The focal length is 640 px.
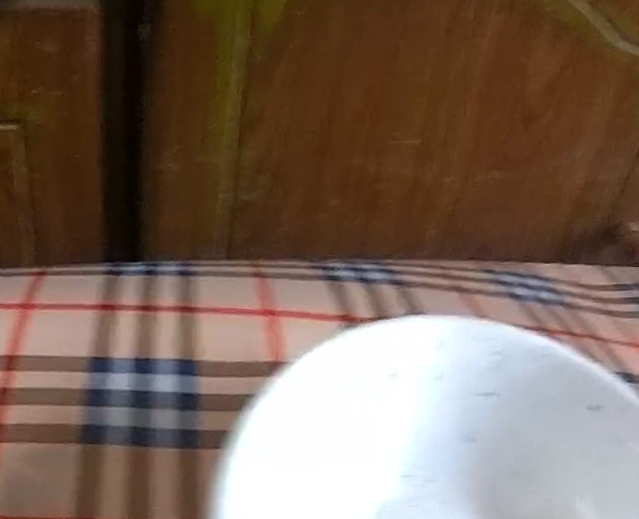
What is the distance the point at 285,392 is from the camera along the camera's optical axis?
16.2 cm

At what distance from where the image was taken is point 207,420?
0.718 feet

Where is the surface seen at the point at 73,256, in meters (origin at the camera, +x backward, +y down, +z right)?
(-0.446, -0.006, -0.178)

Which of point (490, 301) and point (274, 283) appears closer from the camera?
point (274, 283)

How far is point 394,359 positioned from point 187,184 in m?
0.261

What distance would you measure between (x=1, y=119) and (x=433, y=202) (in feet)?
0.967

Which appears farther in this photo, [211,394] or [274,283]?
[274,283]

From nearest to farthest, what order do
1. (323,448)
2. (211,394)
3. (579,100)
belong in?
(323,448) → (211,394) → (579,100)

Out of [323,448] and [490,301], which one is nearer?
[323,448]

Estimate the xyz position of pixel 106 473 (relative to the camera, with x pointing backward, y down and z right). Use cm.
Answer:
(-19.3, 6.9, -7.0)

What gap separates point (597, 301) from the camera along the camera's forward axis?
35.5cm

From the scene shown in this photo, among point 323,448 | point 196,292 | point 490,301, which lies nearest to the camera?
point 323,448

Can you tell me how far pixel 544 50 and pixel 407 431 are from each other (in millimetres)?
296

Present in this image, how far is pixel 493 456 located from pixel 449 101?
26.3 cm

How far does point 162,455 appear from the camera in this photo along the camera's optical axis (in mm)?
203

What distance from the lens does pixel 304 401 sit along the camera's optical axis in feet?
0.554

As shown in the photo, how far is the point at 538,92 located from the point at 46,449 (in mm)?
363

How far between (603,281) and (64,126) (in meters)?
0.357

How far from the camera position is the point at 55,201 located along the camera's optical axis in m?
0.418

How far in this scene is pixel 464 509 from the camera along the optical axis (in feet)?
0.639

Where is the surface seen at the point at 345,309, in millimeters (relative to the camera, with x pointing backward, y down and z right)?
(-285, 22, 11)

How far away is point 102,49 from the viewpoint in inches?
14.39

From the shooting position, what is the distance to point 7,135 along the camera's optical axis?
1.253ft
